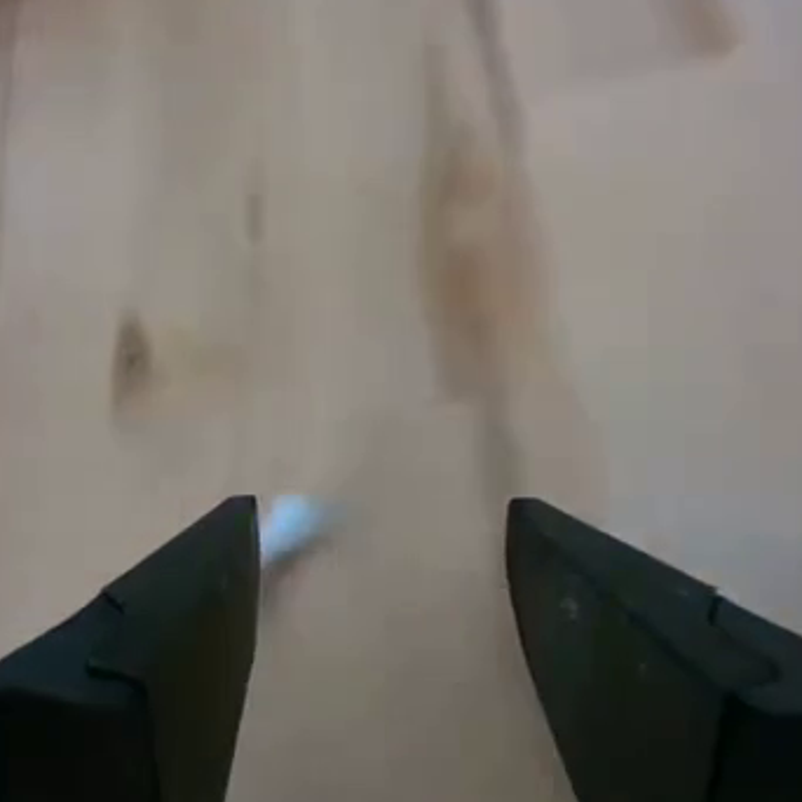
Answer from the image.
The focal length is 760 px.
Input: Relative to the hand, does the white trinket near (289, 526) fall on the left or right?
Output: left
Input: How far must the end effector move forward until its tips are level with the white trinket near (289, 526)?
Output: roughly 22 mm
